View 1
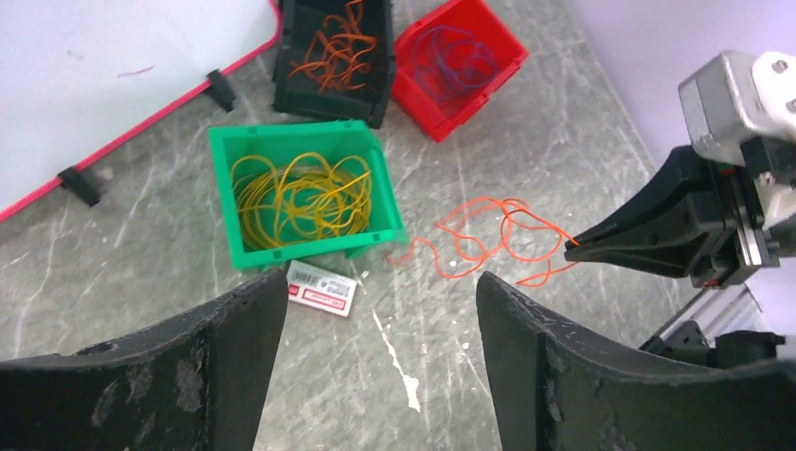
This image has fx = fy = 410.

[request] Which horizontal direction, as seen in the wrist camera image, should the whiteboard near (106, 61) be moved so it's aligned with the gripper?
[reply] Right
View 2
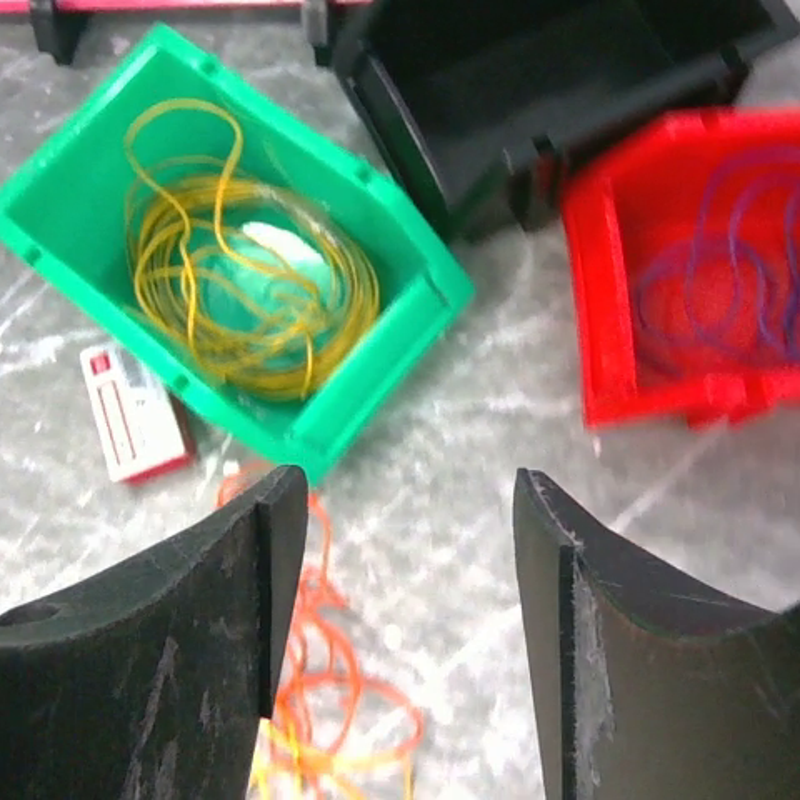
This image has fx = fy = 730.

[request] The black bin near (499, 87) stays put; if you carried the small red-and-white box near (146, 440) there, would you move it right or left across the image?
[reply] Right
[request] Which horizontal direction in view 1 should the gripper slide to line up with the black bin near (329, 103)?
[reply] Left
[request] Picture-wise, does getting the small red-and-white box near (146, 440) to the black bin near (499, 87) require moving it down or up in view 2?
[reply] Up
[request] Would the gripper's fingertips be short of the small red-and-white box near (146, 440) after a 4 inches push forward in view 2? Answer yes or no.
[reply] Yes
